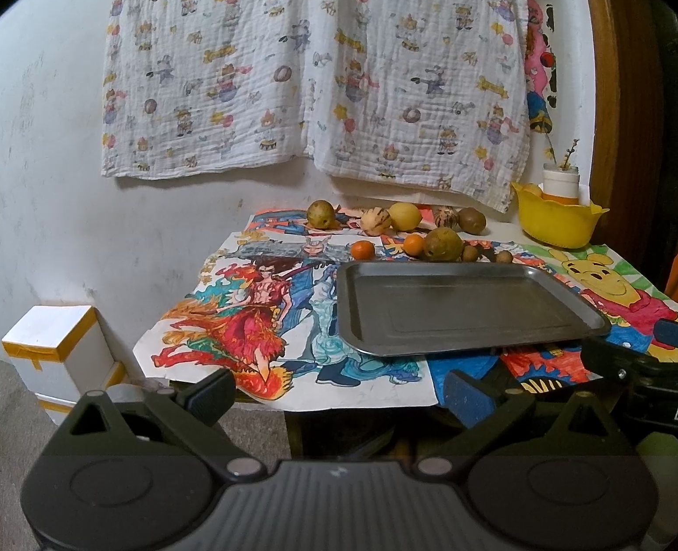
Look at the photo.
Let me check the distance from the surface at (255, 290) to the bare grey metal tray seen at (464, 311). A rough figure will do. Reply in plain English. Measured point to point, the surface at (255, 290) and the bare grey metal tray seen at (464, 311) are 241mm apart.
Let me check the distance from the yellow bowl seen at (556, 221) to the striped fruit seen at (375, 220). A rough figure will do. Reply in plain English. Measured point to point, the yellow bowl seen at (556, 221) and the striped fruit seen at (375, 220) are 348mm apart.
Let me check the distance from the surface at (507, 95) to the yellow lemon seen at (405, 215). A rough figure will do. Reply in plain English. Measured point to point, the surface at (507, 95) and the yellow lemon seen at (405, 215) are 355mm apart.
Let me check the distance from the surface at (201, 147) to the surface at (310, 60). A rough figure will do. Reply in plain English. Measured point to point, the surface at (201, 147) and the surface at (310, 60) are 289mm apart.
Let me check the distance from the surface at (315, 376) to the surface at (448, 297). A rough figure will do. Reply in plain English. Measured point to point, the surface at (315, 376) and the surface at (448, 297) are 202mm apart.
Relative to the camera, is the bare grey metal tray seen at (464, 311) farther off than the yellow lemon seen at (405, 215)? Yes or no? no
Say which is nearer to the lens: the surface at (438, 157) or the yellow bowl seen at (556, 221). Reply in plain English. The nearer to the camera, of the surface at (438, 157) and the yellow bowl seen at (556, 221), is the yellow bowl seen at (556, 221).
